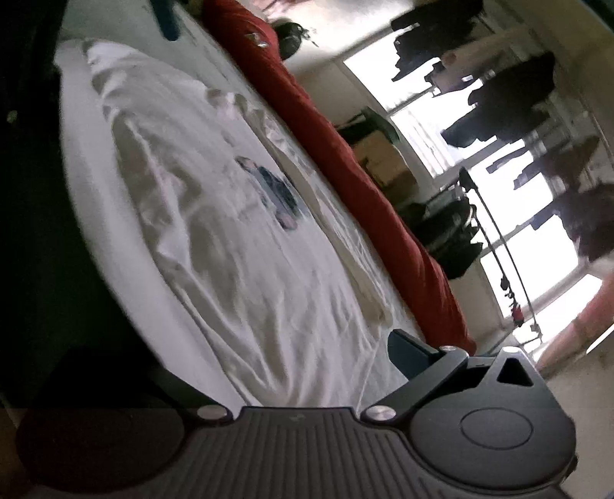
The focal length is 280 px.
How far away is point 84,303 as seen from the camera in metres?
0.084

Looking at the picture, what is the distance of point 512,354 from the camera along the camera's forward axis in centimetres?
7.3

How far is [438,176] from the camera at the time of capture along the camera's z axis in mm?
2269

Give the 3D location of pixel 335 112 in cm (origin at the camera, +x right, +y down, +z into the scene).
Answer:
(35.1, -138.7, 236.0)

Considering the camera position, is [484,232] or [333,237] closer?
[333,237]

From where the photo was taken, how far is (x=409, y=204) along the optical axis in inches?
78.44

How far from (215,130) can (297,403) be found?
280 millimetres

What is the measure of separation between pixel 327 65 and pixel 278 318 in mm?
2898

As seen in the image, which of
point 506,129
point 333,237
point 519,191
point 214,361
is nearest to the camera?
point 214,361

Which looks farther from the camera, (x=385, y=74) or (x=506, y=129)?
(x=385, y=74)

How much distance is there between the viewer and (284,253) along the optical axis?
0.257m

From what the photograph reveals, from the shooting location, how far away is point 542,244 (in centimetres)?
198.9

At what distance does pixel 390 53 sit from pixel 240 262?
2981 millimetres

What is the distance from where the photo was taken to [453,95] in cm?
202.5

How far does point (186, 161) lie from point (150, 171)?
4.9 cm

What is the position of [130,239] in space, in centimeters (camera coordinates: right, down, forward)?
(-7.2, -1.0, 10.8)

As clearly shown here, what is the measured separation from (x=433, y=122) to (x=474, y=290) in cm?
158.3

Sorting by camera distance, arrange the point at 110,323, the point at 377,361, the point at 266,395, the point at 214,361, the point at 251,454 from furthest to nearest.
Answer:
1. the point at 377,361
2. the point at 266,395
3. the point at 214,361
4. the point at 110,323
5. the point at 251,454

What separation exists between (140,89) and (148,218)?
0.498ft

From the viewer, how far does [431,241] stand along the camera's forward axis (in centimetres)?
148.1

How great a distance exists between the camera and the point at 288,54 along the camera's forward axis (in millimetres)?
1729

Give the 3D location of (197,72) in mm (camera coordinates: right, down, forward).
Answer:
(-159, -307, 364)

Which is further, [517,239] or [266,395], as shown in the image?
[517,239]
